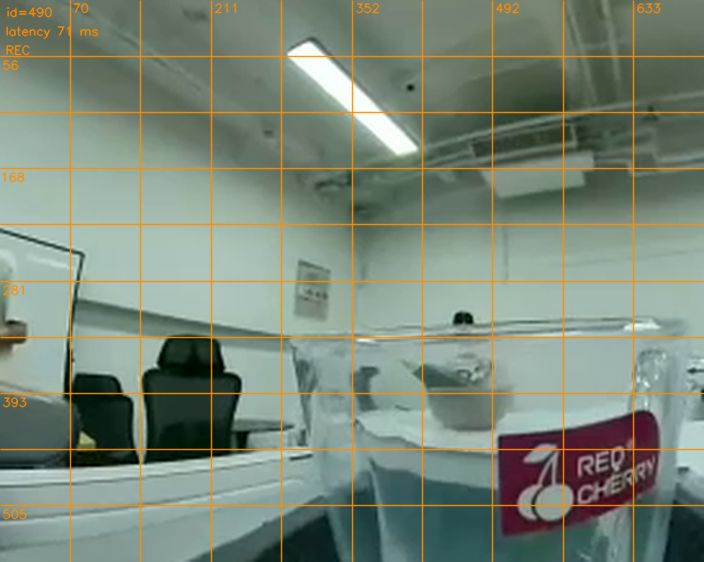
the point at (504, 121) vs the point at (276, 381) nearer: The point at (504, 121)
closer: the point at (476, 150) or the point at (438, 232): The point at (476, 150)
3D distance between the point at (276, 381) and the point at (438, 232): 2.35 meters
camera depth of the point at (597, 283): 3.05 meters
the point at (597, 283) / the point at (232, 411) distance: 3.08 meters
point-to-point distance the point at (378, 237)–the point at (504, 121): 2.10 meters
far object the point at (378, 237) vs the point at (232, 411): The point at (378, 237)
